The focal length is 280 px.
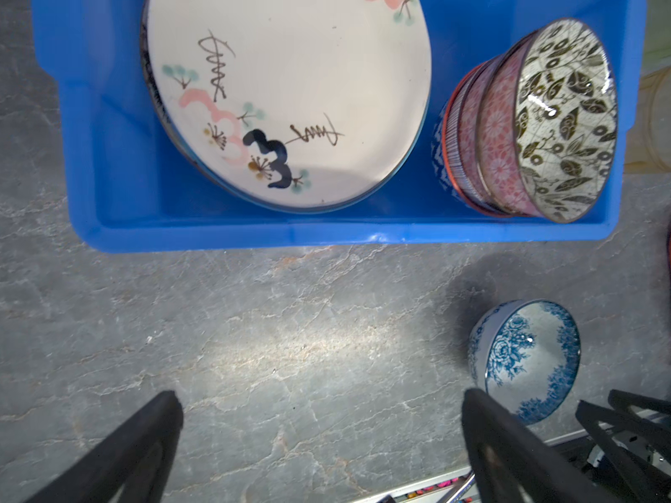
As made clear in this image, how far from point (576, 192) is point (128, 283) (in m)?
0.35

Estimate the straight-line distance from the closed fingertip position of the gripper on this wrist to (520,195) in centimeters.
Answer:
17.6

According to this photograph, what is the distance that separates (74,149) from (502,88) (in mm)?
234

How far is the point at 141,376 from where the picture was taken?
233 mm

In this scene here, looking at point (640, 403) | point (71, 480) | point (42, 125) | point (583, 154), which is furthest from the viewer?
point (640, 403)

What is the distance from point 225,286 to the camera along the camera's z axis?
0.808ft

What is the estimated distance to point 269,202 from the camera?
0.20m

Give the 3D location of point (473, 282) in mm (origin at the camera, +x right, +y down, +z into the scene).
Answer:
(151, 32, 326)

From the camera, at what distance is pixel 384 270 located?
292mm

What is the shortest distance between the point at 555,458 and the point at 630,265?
0.47 metres

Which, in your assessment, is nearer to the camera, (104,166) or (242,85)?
(104,166)

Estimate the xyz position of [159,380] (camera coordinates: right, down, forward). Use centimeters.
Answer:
(-15.4, 10.5, 23.8)

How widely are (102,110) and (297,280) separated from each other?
180 mm

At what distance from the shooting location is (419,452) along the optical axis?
1.082 feet

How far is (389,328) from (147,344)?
0.745 feet

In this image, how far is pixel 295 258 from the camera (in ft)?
0.86

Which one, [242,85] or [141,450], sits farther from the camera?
[242,85]

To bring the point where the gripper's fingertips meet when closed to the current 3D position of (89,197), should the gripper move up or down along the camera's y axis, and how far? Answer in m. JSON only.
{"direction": "up", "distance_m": 0.074}

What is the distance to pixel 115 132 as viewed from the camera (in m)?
0.15

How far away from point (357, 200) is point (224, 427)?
0.750 ft

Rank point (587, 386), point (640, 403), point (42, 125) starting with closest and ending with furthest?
1. point (42, 125)
2. point (640, 403)
3. point (587, 386)

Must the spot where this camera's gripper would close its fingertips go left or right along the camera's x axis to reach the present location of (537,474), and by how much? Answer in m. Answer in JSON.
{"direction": "right", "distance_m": 0.053}

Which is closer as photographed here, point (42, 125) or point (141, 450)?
point (141, 450)

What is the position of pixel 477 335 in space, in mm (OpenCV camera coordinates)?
(144, 81, 304)

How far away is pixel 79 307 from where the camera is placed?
214 millimetres

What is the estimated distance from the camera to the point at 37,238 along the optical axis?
0.20 meters

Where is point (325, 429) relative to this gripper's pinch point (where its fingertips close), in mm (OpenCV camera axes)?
(-4, 119, 197)
